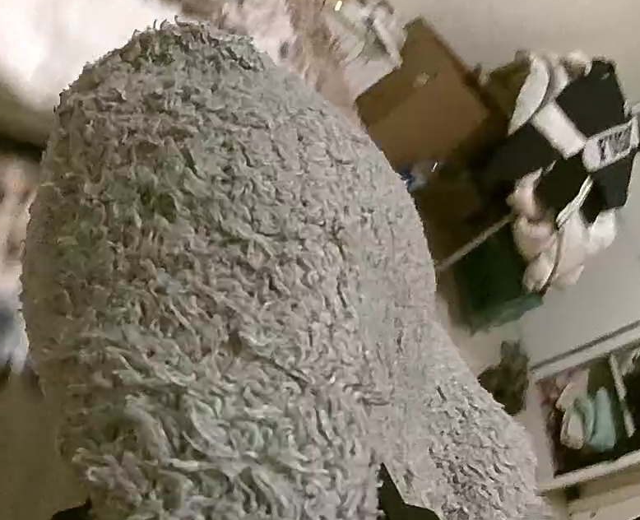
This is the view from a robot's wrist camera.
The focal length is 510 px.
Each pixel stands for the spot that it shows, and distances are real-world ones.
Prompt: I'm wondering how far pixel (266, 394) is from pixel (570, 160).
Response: 1.510 m

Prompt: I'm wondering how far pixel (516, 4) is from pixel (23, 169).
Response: 1.727 m

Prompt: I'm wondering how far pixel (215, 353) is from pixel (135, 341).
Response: 0.014 m

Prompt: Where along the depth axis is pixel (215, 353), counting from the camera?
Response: 0.082 m

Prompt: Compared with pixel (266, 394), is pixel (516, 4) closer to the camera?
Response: No

